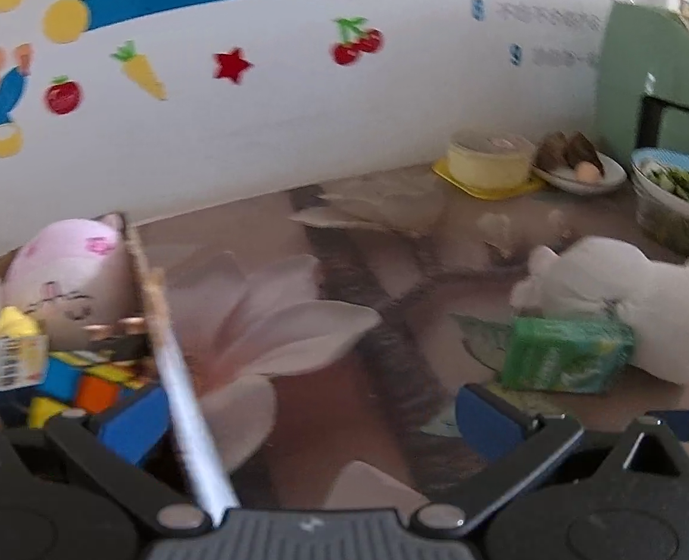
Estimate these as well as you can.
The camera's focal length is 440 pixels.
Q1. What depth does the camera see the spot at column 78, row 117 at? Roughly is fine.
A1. 52 cm

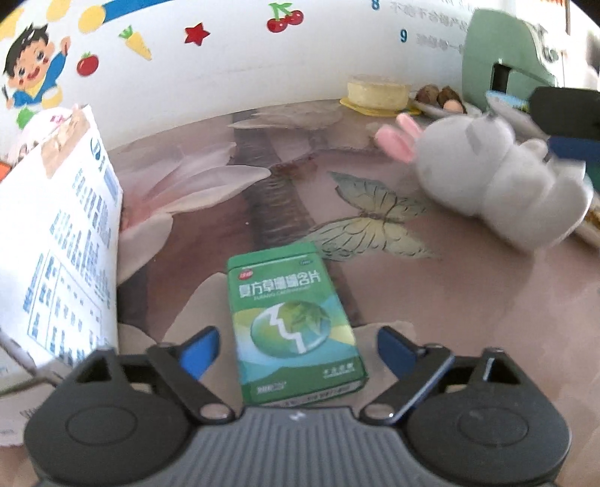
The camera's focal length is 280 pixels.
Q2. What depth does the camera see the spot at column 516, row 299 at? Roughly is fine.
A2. 17 cm

